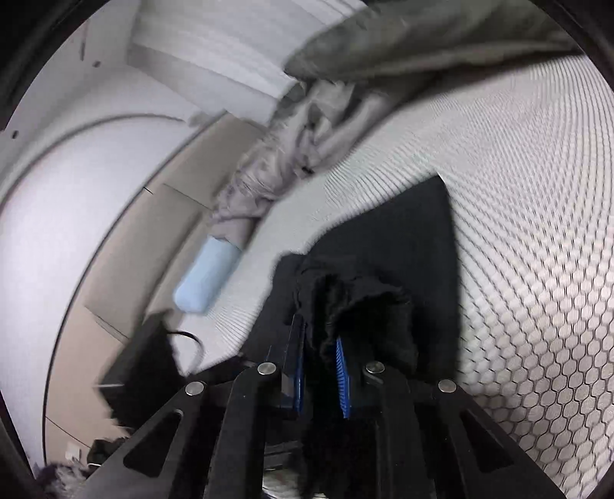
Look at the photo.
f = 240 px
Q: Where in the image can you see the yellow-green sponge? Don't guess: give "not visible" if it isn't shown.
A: not visible
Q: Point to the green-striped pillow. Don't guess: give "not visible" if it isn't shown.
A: not visible
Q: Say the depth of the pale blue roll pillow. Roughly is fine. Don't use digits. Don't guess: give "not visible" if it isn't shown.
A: Ninety-one centimetres.
